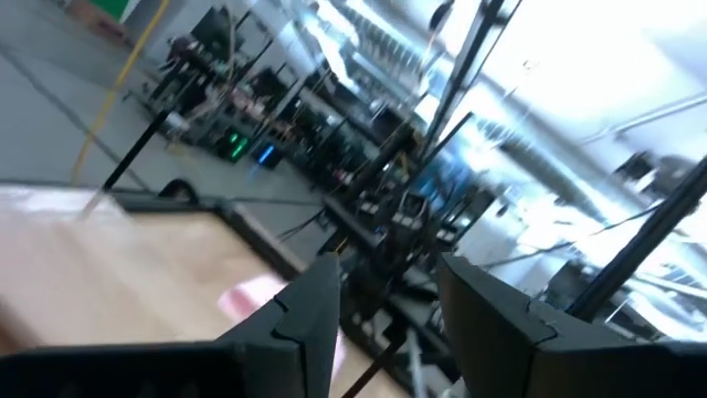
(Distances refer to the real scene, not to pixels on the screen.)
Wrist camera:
Prompt: How far is the spot at x=101, y=248 to the spot at x=73, y=230? Use a full sentence.
Response: The spot at x=101, y=248 and the spot at x=73, y=230 are 0.1 ft apart.

Prompt: Which of the spot at x=621, y=31 and the spot at x=101, y=248 is at the greater distance from the camera? Use a full sentence.
Response: Checking the spot at x=621, y=31 against the spot at x=101, y=248, the farther from the camera turns out to be the spot at x=621, y=31.

Prompt: What depth does the camera see the spot at x=498, y=226 at? Use a full sentence.
Response: The camera is separated from the spot at x=498, y=226 by 12.7 ft.

Prompt: Give me the range from the camera to the spot at x=396, y=80. Use a full sentence.
Response: From the look of it, the spot at x=396, y=80 is 13.9 ft from the camera.

Prompt: So how far away from us is the spot at x=29, y=200 in this picture? Use a full sentence.
Response: The z-distance from the camera to the spot at x=29, y=200 is 1.1 ft.

Prompt: Tell me how far into the scene the spot at x=73, y=230 sits, measured from the camera. Use a full sentence.
Response: The spot at x=73, y=230 appears at a camera distance of 1.1 ft.

Prompt: Let me know the depth of the spot at x=254, y=140. Use a full sentence.
Response: The camera is separated from the spot at x=254, y=140 by 13.5 ft.

